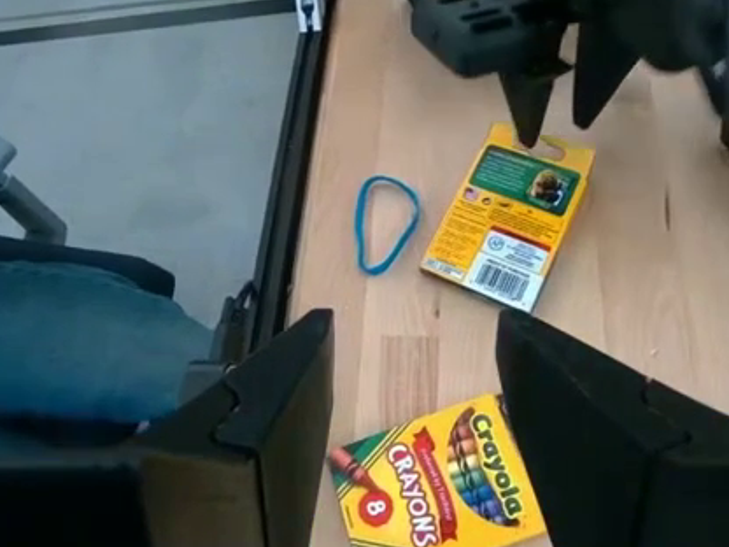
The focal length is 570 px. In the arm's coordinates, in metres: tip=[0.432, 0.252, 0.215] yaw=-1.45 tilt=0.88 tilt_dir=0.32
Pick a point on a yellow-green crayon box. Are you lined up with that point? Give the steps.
Yellow-green crayon box: at (505, 223)
Spot straight below the gripper: (483, 468)
Gap right in the picture ≈ 0.026 m
Gap up in the picture ≈ 0.139 m
Picture right, in the arm's axes = (cos(yaw), sin(yaw)) = (cos(-1.45), sin(-1.45)) = (0.121, -0.993)
Picture up, in the arm's axes = (-sin(yaw), cos(yaw)) = (0.993, 0.121)
Move = gap right × picture right + gap up × picture up = 0.026 × (0.121, -0.993) + 0.139 × (0.993, 0.121) = (0.141, -0.009) m
New position = tip + move = (0.432, 0.252) + (0.141, -0.009) = (0.573, 0.243) m
Distance to move = √(0.141² + (-0.009)²) = 0.141 m
Lined up (within 0.02 m)? 0.141 ≥ 0.02, so no
